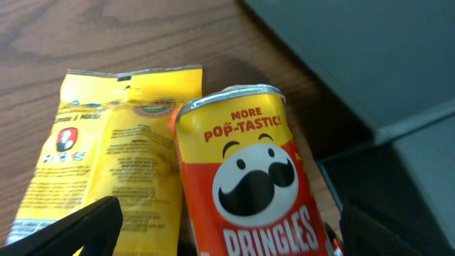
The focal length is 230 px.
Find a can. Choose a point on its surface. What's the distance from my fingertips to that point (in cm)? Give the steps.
Where the fingertips would meet: at (226, 209), depth ~ 9.5 cm
Can: at (254, 215), depth ~ 9.5 cm
Ahead = object depth - fingertip depth = 9.5 - 9.5 = 0.0 cm
Right of the fingertips ~ 1.1 cm
Down from the fingertips ~ 0.2 cm
Total distance = sqrt(ahead**2 + right**2 + down**2) = sqrt(0.0**2 + 1.1**2 + 0.2**2) = 1.1 cm
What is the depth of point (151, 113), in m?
0.15
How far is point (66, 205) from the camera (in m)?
0.13
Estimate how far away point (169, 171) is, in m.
0.13
